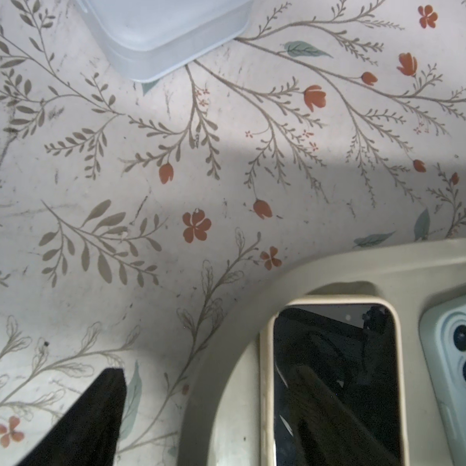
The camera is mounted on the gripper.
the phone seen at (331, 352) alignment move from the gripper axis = 6.5 centimetres right and 2.1 centimetres down.
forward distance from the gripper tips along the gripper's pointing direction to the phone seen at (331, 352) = 3.0 centimetres.
